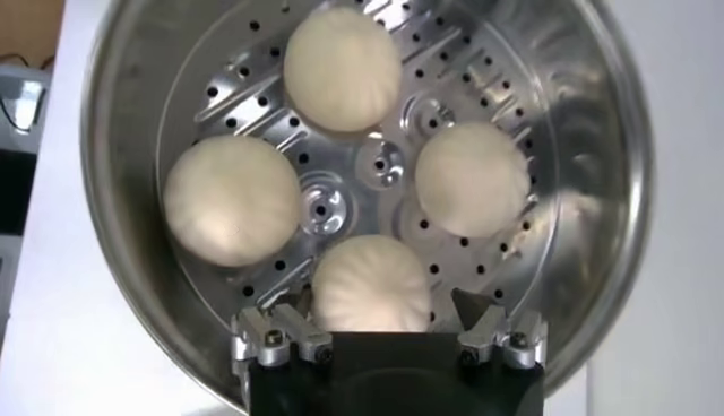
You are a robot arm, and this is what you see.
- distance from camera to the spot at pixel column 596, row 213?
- 23.3 cm.
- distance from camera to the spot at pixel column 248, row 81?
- 24.6 cm.
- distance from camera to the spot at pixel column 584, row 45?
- 22.8 cm.
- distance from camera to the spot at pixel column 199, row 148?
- 20.8 cm.
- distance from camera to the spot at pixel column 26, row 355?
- 33.0 cm.
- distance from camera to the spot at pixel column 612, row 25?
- 22.1 cm.
